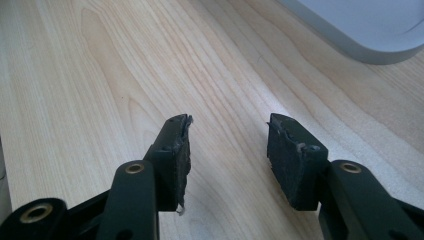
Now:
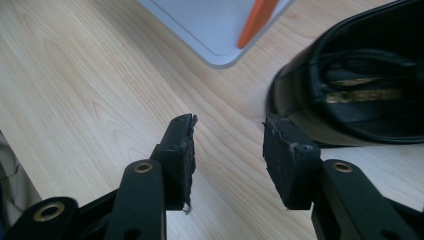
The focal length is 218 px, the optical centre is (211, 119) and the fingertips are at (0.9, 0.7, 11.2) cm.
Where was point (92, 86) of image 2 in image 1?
[132, 73]
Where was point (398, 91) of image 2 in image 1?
out of view
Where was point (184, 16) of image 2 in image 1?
out of view
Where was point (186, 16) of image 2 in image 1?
out of view
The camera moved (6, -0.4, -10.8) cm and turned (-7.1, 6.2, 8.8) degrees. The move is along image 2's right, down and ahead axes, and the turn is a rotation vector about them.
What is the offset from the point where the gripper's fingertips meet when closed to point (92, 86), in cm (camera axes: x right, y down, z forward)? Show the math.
Same point in image 1: (132, 73)
Lens distortion: small
Corrected for the turn = (132, 73) rotated by (7.1, -6.2, -8.8) degrees = (92, 57)
Parallax in y = 57 − 86 = -29 px
Pixels from centre = 57 − 119 = -62 px
Depth = (focal length × move down − pixels from centre × move ahead) / parallax = (218 × (-0.4) − (-62) × (-10.8)) / (-29) = (-87.2 − 669.6) / (-29) = -756.8 / (-29) = 26.1 cm
Right of the camera ≈ -14.4 cm
Down from the camera ≈ -4.0 cm
Offset = (right, down, depth) − fingertips = (-14.4, -4.0, 26.1) − (0.9, 0.7, 11.2) = (-15.3, -4.7, 14.9) cm
Is that point where the fingertips would close? no
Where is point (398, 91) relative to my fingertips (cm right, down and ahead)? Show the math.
Same point in image 1: out of view, so can't triangulate
Depth by eye ≈ 18.2 cm
Right of the camera ≈ 15.8 cm
Down from the camera ≈ -2.4 cm
Offset = (right, down, depth) − fingertips = (15.8, -2.4, 18.2) − (0.9, 0.7, 11.2) = (14.9, -3.1, 7.0) cm
Is that point where the fingertips would close? no
